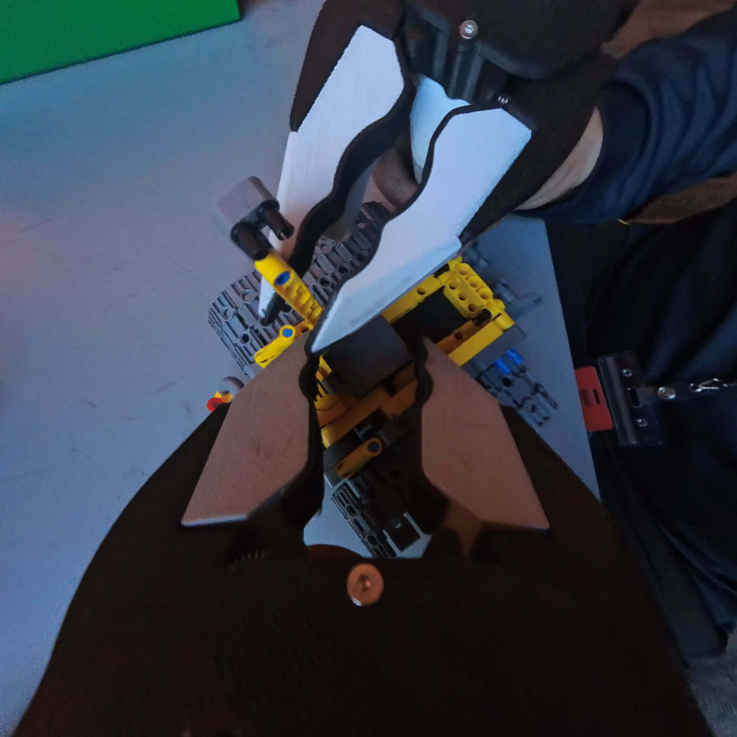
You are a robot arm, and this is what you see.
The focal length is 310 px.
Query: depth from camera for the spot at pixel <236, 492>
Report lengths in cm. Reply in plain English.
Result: 6.8 centimeters, roughly.
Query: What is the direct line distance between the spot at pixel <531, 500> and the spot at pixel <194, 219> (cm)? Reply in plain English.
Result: Looks like 25.8 centimeters.
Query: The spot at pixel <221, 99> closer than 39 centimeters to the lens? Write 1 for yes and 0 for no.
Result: 1
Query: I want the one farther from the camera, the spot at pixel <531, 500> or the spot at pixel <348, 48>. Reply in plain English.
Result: My answer is the spot at pixel <348, 48>.
